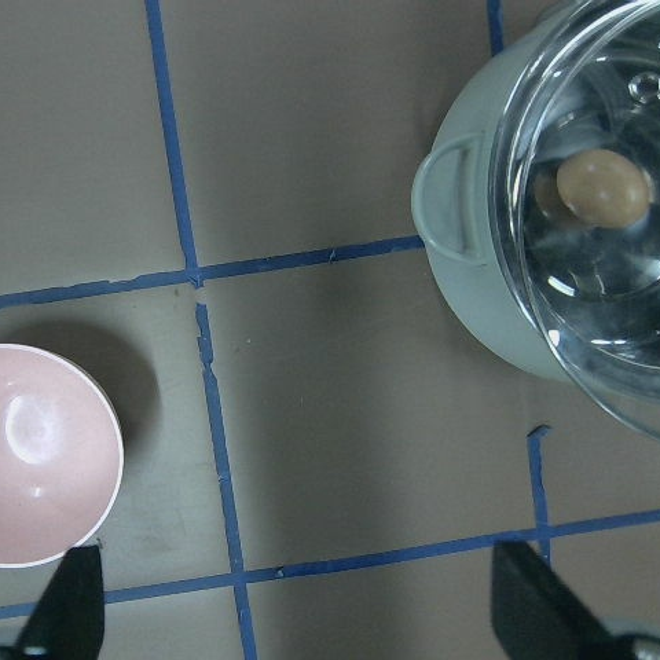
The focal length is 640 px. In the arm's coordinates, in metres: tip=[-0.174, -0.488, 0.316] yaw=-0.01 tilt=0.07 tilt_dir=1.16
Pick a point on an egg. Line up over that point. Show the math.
Egg: at (604, 189)
Where the gripper would land: (251, 387)
Offset right in the picture ≈ 0.218 m
Offset up in the picture ≈ 0.129 m
Picture right, in the arm's axes = (cos(yaw), sin(yaw)) = (cos(-0.01), sin(-0.01)) = (1.000, -0.010)
Picture up, in the arm's axes = (-sin(yaw), cos(yaw)) = (0.010, 1.000)
Move = offset right × picture right + offset up × picture up = 0.218 × (1.000, -0.010) + 0.129 × (0.010, 1.000) = (0.219, 0.127) m
New position = tip + move = (-0.174, -0.488) + (0.219, 0.127) = (0.045, -0.361) m
Length of the move = √(0.219² + 0.127²) = 0.253 m
Lined up to begin with (within 0.02 m)? 0.253 ≥ 0.02, so no
